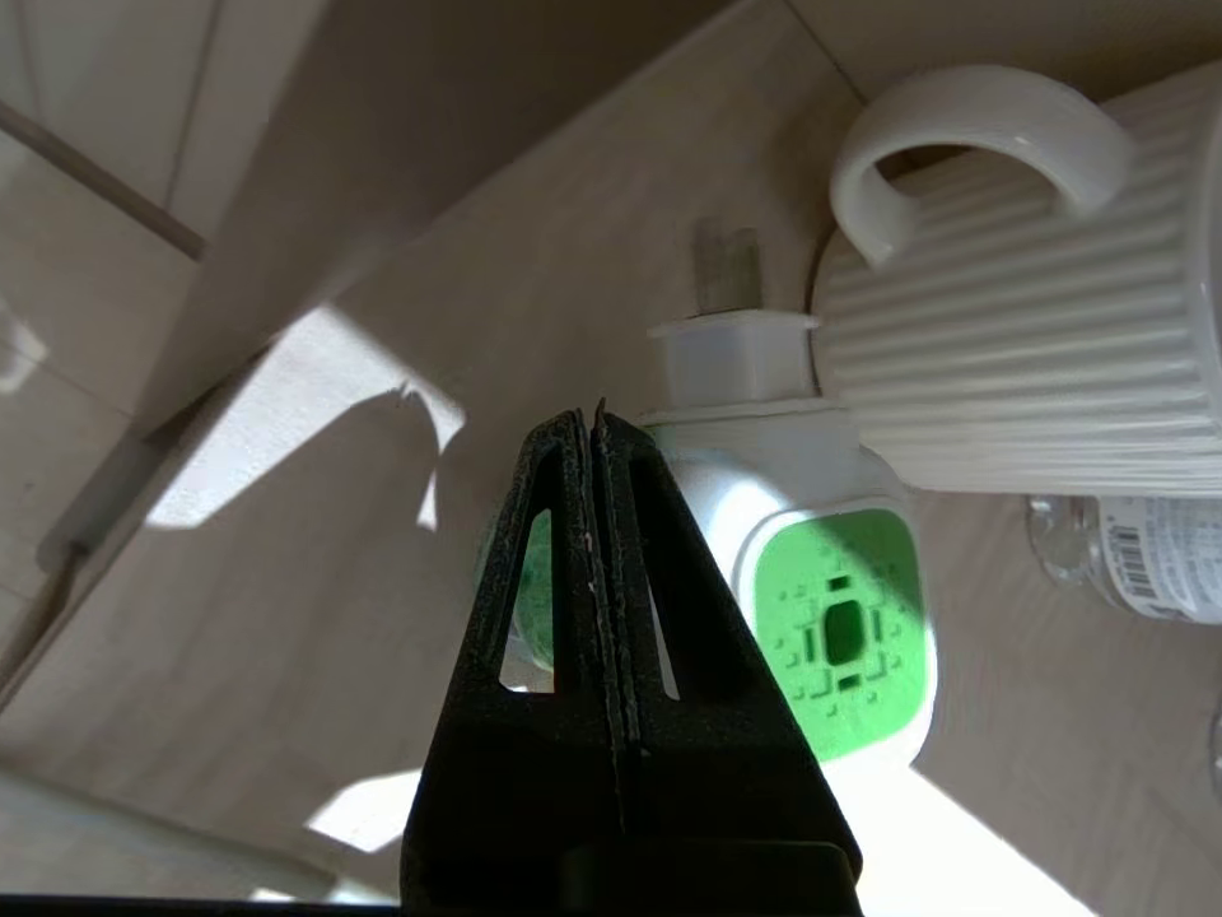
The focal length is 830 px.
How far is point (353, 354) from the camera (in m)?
0.177
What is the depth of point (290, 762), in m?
0.170
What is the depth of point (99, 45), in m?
0.579
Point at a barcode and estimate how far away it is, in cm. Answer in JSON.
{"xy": [1127, 536], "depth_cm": 24.5}
